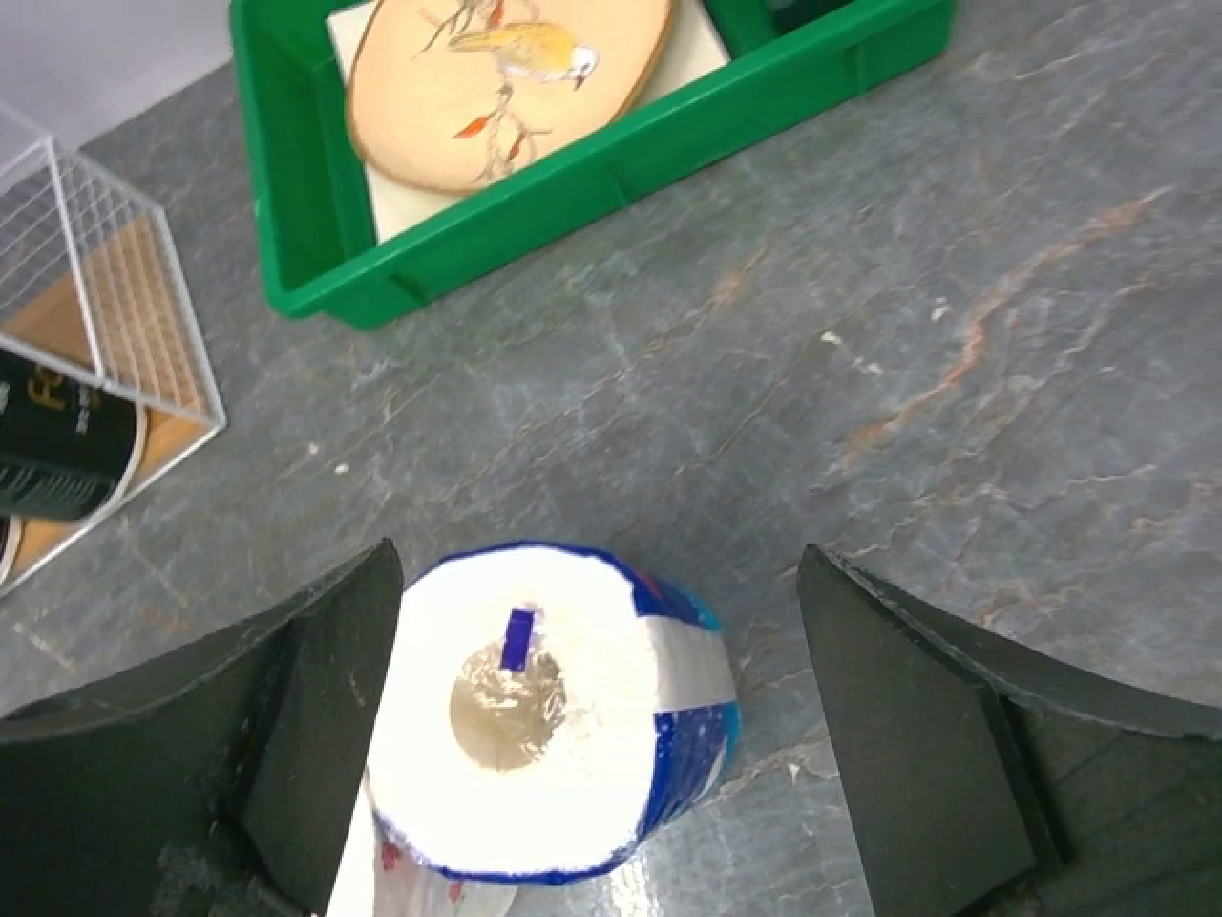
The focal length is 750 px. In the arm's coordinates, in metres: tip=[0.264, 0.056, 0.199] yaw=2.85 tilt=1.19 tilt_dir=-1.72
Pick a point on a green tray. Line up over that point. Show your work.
Green tray: at (617, 167)
Where the gripper would land: (757, 631)
Offset right in the image ≈ -0.044 m
Offset up in the image ≈ 0.216 m
Image right, in the arm's axes = (cos(yaw), sin(yaw)) = (cos(2.85), sin(2.85)) = (-0.958, 0.287)
Image up, in the arm's axes = (-sin(yaw), cos(yaw)) = (-0.287, -0.958)
Move = offset right × image right + offset up × image up = -0.044 × (-0.958, 0.287) + 0.216 × (-0.287, -0.958) = (-0.020, -0.220) m
Target = tip + move = (0.264, 0.056) + (-0.020, -0.220) = (0.244, -0.164) m
Distance to move = √((-0.020)² + (-0.220)²) = 0.221 m
Lined up before the move (within 0.02 m)? 0.221 ≥ 0.02, so no
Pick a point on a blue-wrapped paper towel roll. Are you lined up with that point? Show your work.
Blue-wrapped paper towel roll: at (558, 715)
Where the gripper would land: (757, 631)
Offset right in the image ≈ -0.042 m
Offset up in the image ≈ -0.030 m
Image right, in the arm's axes = (cos(yaw), sin(yaw)) = (cos(2.85), sin(2.85)) = (-0.958, 0.287)
Image up, in the arm's axes = (-sin(yaw), cos(yaw)) = (-0.287, -0.958)
Move = offset right × image right + offset up × image up = -0.042 × (-0.958, 0.287) + (-0.030) × (-0.287, -0.958) = (0.049, 0.017) m
Target = tip + move = (0.264, 0.056) + (0.049, 0.017) = (0.313, 0.073) m
Distance to move = √(0.049² + 0.017²) = 0.052 m
Lined up (within 0.02 m)? 0.052 ≥ 0.02, so no
